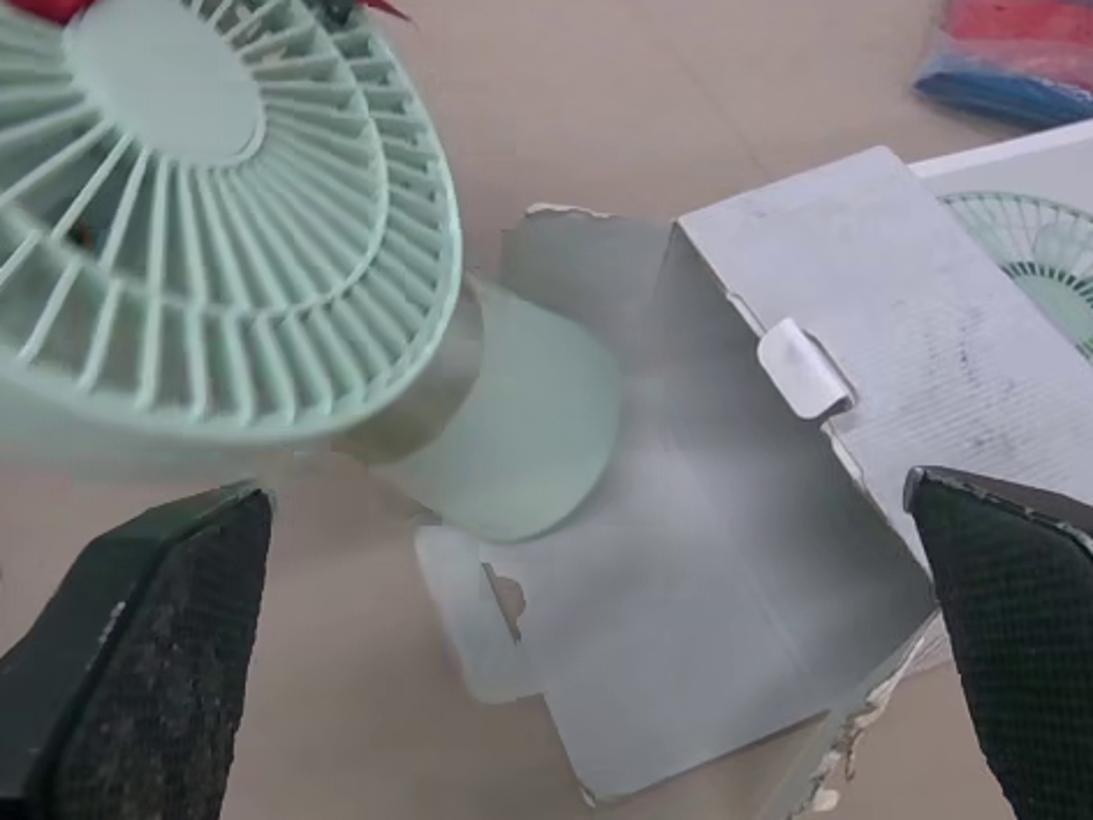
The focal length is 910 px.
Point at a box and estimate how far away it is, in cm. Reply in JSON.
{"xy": [818, 339], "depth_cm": 26.1}
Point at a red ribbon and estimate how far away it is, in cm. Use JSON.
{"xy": [65, 3], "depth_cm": 15.6}
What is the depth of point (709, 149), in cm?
44.5
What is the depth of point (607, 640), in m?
0.293
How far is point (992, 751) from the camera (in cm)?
8.5
